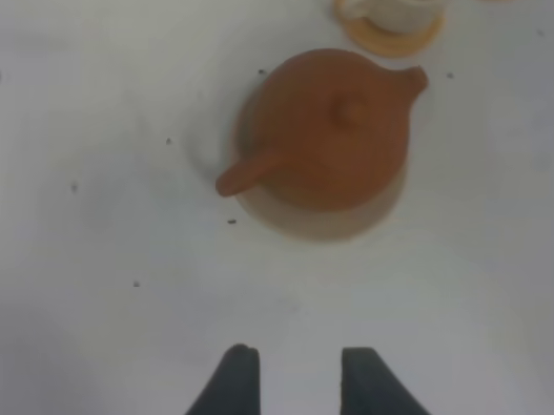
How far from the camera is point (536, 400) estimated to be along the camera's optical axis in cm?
36.1

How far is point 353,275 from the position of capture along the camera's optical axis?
360mm

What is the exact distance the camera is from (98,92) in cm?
35.5

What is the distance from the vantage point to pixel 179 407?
335mm

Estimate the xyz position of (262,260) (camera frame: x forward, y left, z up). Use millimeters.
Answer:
(355, 8, -29)

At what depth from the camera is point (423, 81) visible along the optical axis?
14.66 inches

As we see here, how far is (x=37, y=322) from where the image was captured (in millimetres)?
332

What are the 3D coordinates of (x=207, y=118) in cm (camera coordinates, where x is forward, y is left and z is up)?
(36.1, 3.9, 5.1)

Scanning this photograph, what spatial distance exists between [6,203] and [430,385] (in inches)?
9.75

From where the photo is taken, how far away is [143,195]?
350mm

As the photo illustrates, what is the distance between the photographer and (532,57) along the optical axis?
39.9 centimetres

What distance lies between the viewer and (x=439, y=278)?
36.6 centimetres

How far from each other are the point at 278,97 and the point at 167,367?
15.3cm

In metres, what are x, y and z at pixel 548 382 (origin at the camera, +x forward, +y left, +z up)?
(0.364, -0.153, -0.099)

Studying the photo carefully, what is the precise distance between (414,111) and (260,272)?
13.4 centimetres

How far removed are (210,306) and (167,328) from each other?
2.5cm

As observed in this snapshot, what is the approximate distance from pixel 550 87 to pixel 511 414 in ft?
0.65

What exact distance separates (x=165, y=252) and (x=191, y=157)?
0.06 metres
